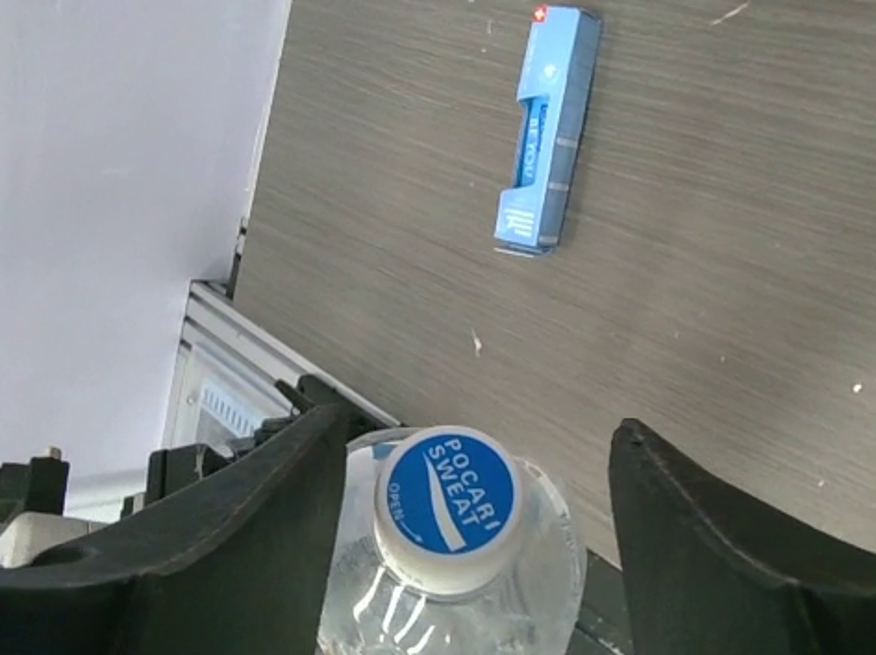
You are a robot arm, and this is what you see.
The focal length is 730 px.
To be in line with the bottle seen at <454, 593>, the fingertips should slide 0.004 m left.
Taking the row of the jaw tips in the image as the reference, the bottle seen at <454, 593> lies below it.
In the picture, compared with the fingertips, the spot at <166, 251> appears higher.
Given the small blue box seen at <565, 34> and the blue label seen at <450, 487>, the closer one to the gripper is the blue label.
